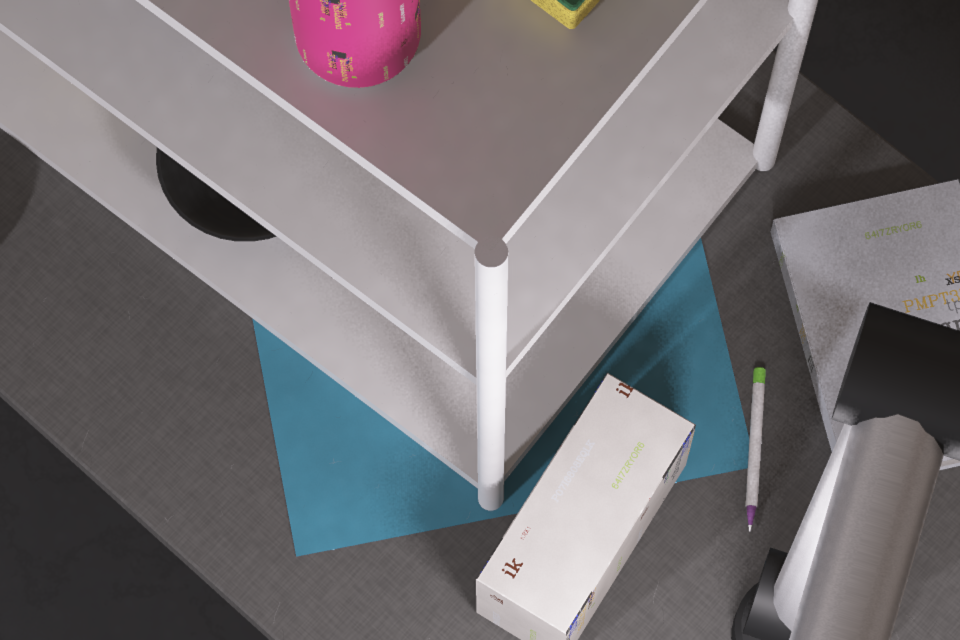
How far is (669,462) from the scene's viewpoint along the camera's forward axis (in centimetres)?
177.2

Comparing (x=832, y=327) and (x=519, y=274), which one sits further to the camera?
(x=832, y=327)

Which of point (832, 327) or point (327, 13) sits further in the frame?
point (832, 327)

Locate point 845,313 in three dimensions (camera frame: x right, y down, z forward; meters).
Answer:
(0.250, -0.004, 1.883)

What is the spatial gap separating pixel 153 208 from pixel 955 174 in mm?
1012

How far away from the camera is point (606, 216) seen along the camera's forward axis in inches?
65.42

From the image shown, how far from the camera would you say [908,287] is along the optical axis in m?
1.888

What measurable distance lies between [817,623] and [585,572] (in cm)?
48.5

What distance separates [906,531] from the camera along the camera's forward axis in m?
1.273

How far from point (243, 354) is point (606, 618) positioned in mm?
309

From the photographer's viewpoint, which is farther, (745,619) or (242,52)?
(745,619)

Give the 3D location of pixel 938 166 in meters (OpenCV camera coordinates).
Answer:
(0.443, -0.148, 2.662)

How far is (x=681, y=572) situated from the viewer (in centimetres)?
185.1

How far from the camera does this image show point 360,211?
1.663 metres

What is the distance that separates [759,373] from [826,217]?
0.119 m

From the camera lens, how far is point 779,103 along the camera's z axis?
1826mm

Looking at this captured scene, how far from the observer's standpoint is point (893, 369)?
126.7cm
